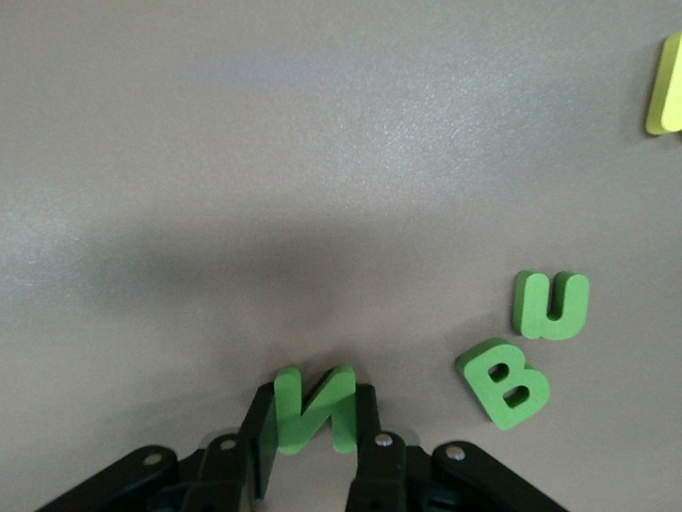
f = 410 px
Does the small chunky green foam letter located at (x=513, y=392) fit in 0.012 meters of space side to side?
nope

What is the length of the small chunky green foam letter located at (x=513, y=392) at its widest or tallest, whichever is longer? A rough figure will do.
0.03 meters

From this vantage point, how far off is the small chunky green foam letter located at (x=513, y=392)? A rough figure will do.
0.16 meters

